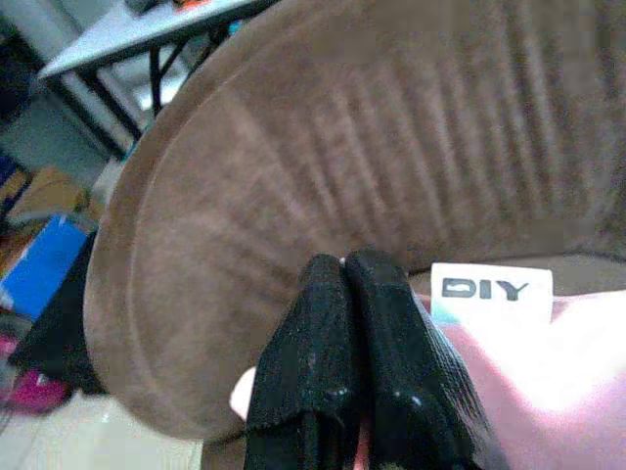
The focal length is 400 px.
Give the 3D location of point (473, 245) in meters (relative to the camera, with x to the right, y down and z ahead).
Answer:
(0.208, 0.012, 0.522)

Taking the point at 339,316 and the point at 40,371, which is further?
the point at 40,371

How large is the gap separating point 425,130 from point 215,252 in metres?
0.295

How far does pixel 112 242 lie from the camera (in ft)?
1.645

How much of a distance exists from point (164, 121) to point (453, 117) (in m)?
0.347

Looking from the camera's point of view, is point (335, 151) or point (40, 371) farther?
point (40, 371)

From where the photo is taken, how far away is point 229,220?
1.671ft

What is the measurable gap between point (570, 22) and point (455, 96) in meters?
0.118

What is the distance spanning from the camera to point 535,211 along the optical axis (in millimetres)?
481

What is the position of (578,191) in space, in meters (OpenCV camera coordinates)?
(0.300, -0.051, 0.452)

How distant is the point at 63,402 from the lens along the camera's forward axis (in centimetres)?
124.1

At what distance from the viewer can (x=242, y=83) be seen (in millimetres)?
473

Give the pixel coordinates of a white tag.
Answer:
(493, 293)

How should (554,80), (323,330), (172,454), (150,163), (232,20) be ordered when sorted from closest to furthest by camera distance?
1. (323,330)
2. (554,80)
3. (150,163)
4. (232,20)
5. (172,454)

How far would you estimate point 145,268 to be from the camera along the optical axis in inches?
19.45

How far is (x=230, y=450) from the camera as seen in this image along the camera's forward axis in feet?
1.773

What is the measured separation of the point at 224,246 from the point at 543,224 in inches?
15.73

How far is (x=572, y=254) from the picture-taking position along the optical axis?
51.8 cm
